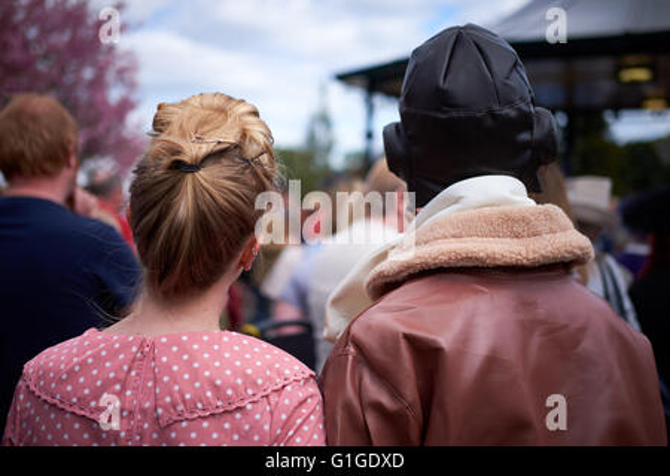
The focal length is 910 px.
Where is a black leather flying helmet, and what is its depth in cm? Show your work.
Position in the image: (468, 115)
Endpoints: (416, 203), (511, 46)
Size in pixels = sqrt((511 - 416)^2 + (203 - 46)^2) = 184 px
True size: about 25.2 cm
Depth = focal length * true size / size in pixels = 910 * 25.2 / 184 = 124.6 cm
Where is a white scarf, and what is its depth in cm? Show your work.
Position in the image: (431, 213)
Endpoints: (323, 330), (506, 176)
Size in pixels = sqrt((506 - 323)^2 + (330 - 176)^2) = 239 px
True size: about 32.6 cm
Depth = focal length * true size / size in pixels = 910 * 32.6 / 239 = 124.1 cm
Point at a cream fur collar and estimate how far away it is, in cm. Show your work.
Position in the image: (462, 241)
Endpoints: (328, 301), (560, 211)
Size in pixels = sqrt((560 - 328)^2 + (301 - 211)^2) = 249 px
True size: about 32.8 cm
Depth = focal length * true size / size in pixels = 910 * 32.8 / 249 = 119.9 cm
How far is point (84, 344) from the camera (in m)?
1.192
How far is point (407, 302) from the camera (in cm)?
116.6
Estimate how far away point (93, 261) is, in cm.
173.9
